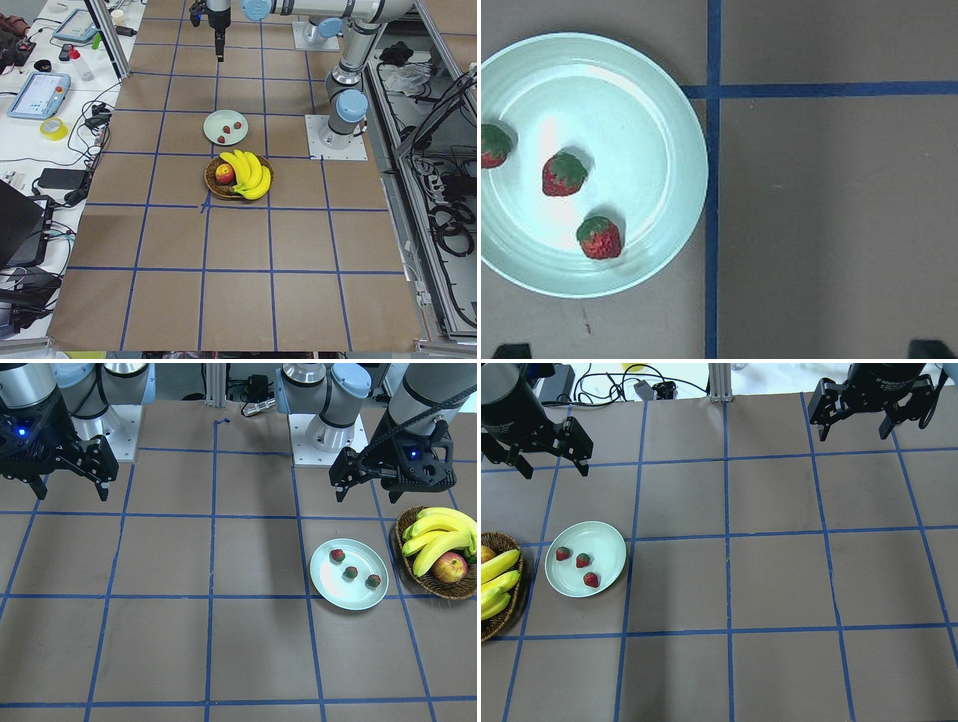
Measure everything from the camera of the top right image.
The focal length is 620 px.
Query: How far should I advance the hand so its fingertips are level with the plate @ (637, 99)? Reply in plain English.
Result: The plate @ (637, 99) lies ahead of the gripper tips, along the gripper axis, by 31.1 cm.
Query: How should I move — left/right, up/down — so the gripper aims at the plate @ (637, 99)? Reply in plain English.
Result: The alignment correction needed for the plate @ (637, 99) in the end effector's frame is 4.5 cm to the left and 5.2 cm up.
